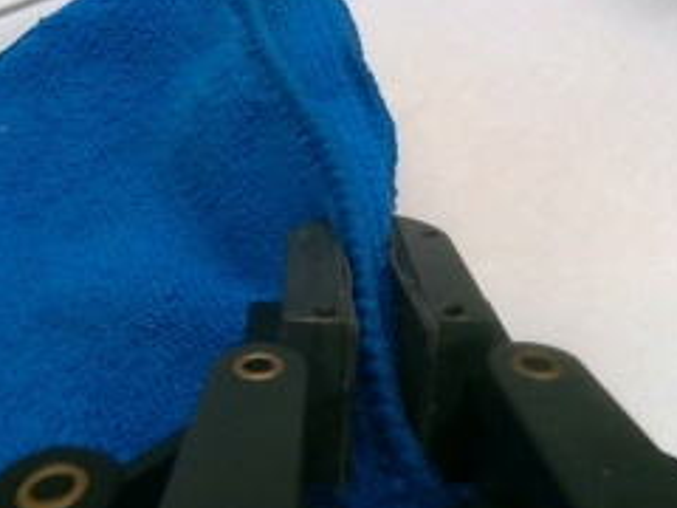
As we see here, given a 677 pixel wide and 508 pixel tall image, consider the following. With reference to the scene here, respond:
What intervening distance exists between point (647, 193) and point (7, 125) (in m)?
0.20

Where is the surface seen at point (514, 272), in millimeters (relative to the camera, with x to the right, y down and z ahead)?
(53, 5, 189)

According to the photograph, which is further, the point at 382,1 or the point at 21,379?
the point at 382,1

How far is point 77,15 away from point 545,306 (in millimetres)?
155

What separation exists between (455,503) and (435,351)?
0.02m

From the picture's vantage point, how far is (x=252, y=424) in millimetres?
62

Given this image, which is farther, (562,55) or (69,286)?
(562,55)

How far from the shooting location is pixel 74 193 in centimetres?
14.8

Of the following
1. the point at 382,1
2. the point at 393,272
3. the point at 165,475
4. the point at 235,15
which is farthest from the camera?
the point at 382,1

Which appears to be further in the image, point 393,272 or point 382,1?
point 382,1

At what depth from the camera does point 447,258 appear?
0.309 ft

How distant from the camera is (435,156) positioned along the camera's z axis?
203 millimetres

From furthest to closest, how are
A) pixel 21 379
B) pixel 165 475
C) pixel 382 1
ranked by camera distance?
pixel 382 1 → pixel 21 379 → pixel 165 475

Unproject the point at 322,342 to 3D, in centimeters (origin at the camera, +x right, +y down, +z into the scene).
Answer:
(-0.2, 1.1, 7.8)

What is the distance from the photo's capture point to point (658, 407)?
0.18 meters

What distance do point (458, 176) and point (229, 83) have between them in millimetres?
93

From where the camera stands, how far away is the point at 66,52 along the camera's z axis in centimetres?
15.7

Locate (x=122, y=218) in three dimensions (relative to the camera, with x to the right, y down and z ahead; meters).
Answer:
(-0.052, -0.008, 0.144)

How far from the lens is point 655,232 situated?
21.0cm

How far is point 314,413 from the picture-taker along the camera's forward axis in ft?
0.26

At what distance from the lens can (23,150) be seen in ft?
0.50

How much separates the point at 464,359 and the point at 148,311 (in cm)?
7.6

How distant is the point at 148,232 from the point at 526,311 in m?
0.11
